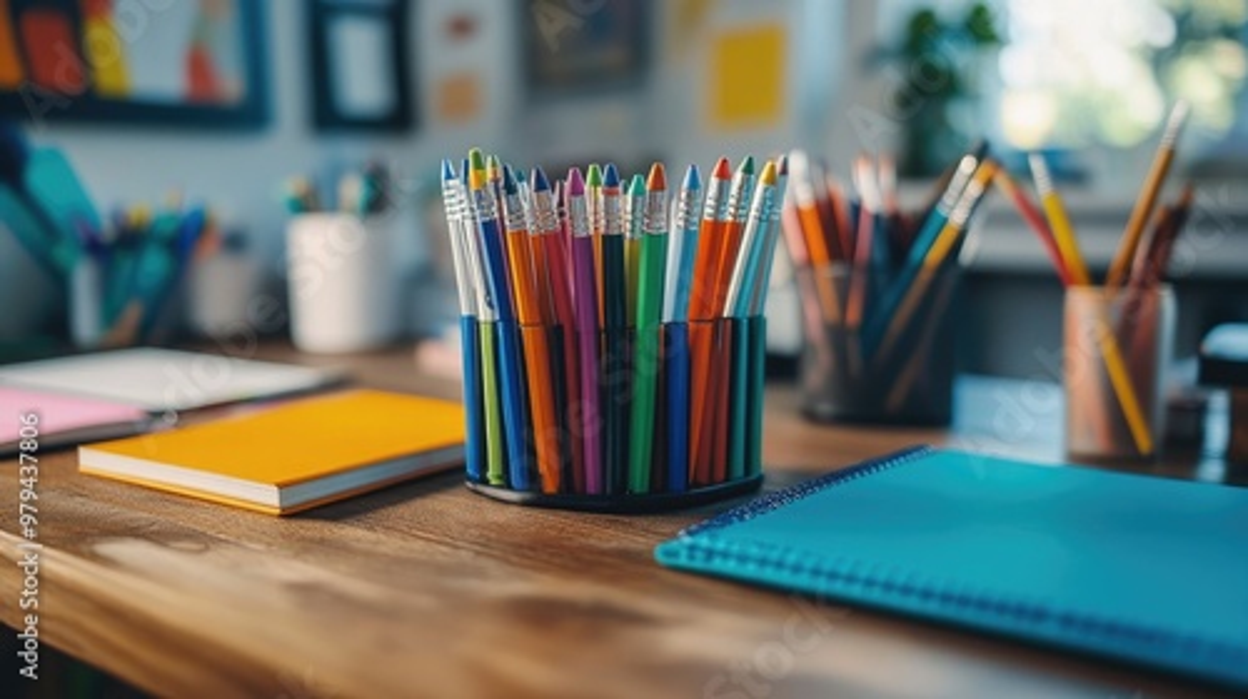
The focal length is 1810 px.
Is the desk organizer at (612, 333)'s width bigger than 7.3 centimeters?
yes
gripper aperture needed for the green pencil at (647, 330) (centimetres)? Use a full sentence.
The physical width of the green pencil at (647, 330) comes out to 1.0 centimeters.
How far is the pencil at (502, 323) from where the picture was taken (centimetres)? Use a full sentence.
From the lens, the pencil at (502, 323) is about 91.2 centimeters away.
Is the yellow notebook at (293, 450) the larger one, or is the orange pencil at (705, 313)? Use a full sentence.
Out of the yellow notebook at (293, 450) and the orange pencil at (705, 313), the one that is bigger in person is the yellow notebook.
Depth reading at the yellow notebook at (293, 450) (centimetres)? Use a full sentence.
The distance between the lens and the yellow notebook at (293, 450) is 99.7 centimeters.
